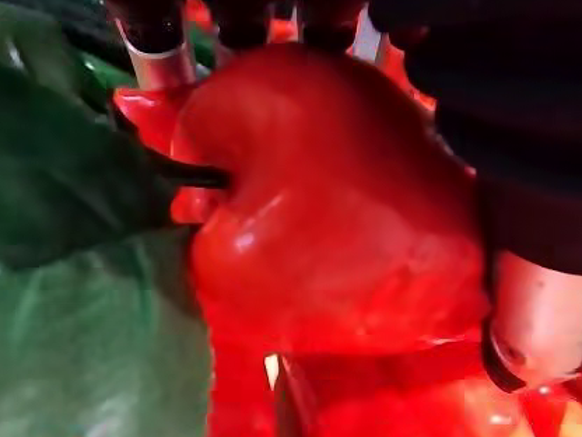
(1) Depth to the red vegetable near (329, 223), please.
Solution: ~7.3 cm
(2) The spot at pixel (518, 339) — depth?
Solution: ~7.9 cm
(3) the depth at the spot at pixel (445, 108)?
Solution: ~6.8 cm
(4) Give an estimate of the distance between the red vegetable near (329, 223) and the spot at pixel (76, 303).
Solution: ~4.1 cm
